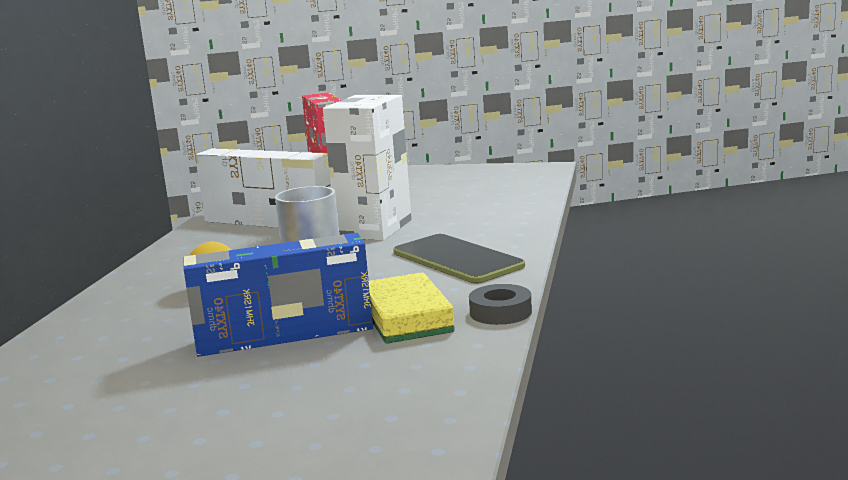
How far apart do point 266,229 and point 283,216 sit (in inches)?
7.51

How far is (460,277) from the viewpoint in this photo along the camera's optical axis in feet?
3.492

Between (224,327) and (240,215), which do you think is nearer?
(224,327)

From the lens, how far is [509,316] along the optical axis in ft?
3.069

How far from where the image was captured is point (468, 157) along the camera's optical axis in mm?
4278

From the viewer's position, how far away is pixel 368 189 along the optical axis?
120.6 centimetres

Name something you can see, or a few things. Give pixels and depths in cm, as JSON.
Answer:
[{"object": "sponge", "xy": [409, 308], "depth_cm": 92.1}, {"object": "box", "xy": [254, 182], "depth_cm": 130.2}]

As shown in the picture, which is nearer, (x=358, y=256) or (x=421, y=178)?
(x=358, y=256)

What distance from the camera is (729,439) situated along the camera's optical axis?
7.869 feet

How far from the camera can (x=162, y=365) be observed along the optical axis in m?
0.903

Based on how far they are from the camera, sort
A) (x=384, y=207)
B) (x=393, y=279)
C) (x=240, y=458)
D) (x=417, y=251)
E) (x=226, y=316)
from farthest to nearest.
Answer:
(x=384, y=207) > (x=417, y=251) > (x=393, y=279) > (x=226, y=316) > (x=240, y=458)

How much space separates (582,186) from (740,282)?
117.0cm

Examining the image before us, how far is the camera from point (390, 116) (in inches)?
48.00

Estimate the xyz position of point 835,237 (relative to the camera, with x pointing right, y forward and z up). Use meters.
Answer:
(1.598, 3.777, 0.010)

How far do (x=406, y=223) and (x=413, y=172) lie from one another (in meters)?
0.285

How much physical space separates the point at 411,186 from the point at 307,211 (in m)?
0.380

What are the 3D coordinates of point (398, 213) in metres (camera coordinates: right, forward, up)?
(-0.033, 1.257, 0.034)

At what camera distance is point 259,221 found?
4.327ft
